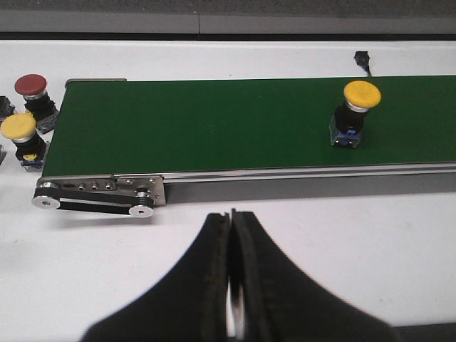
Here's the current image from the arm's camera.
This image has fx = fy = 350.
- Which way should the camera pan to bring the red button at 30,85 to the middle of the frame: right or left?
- left
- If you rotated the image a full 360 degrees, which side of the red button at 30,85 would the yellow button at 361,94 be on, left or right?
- right
